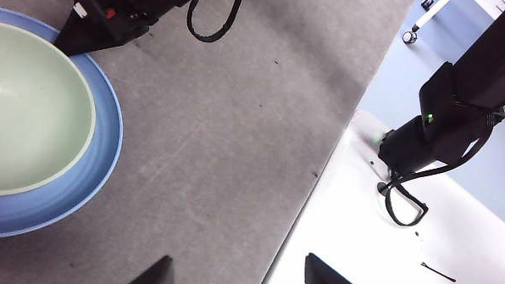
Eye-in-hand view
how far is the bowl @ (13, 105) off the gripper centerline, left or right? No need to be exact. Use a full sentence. The lateral offset of the bowl @ (13, 105) from the gripper fingertips is 20 centimeters to the left.
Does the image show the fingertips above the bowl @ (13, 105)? No.
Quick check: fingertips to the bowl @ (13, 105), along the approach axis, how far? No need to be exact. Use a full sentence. Along the tool axis, the bowl @ (13, 105) sits beyond the tool tip by 23 centimeters.
